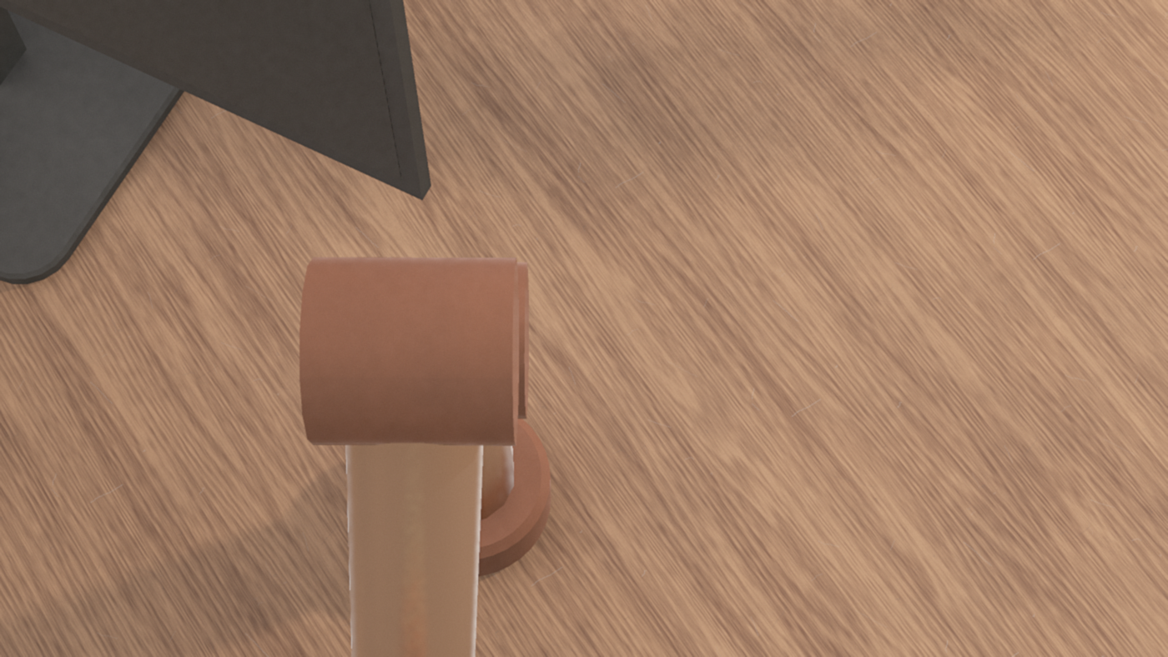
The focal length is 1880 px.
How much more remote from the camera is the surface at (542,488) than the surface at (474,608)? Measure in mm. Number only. 186
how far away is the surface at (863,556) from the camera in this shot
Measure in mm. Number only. 879
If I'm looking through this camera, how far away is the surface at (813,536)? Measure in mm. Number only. 883
